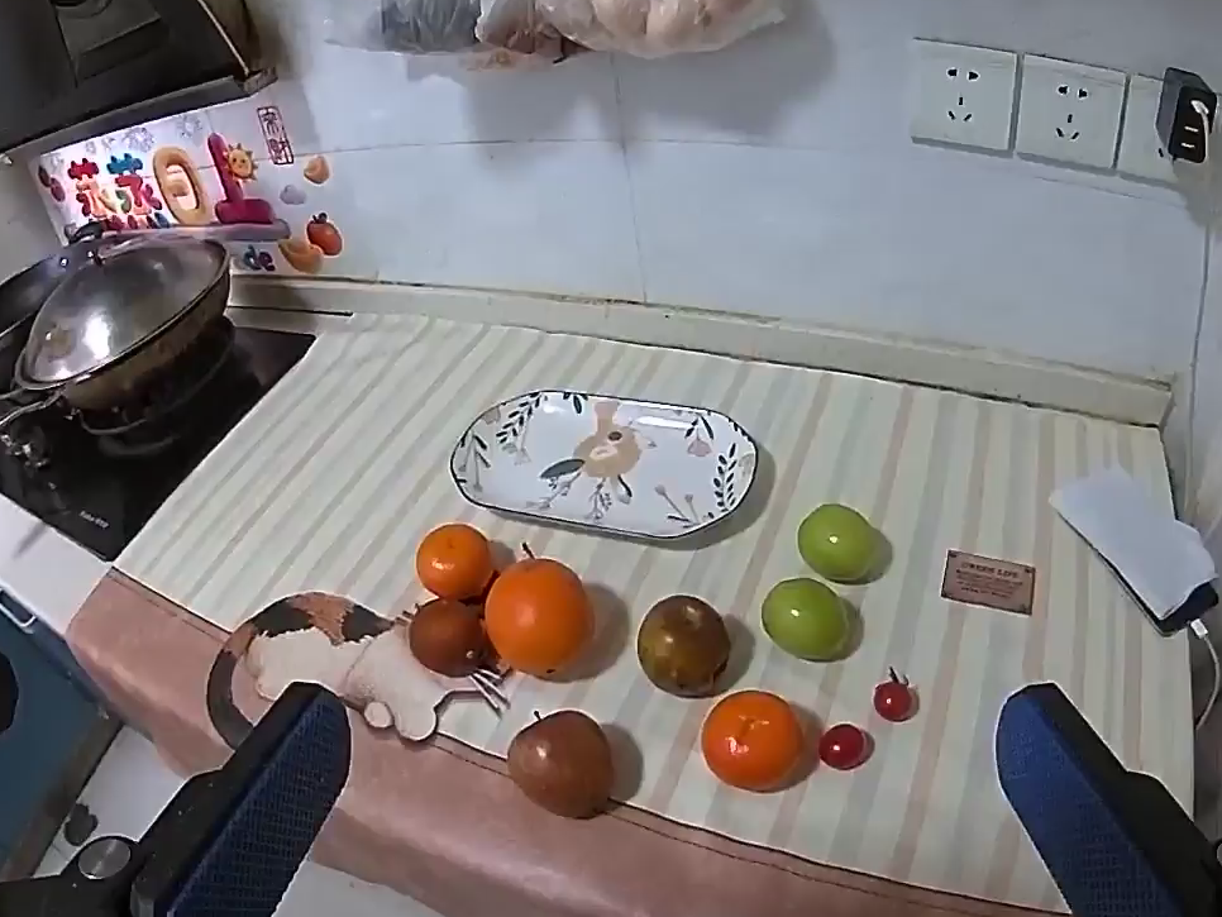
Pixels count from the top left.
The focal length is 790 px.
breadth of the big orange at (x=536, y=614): 8.0 centimeters.
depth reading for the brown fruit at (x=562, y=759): 45.9 centimeters.
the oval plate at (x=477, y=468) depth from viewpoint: 71.1 centimeters.
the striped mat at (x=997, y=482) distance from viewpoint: 65.3 centimeters.
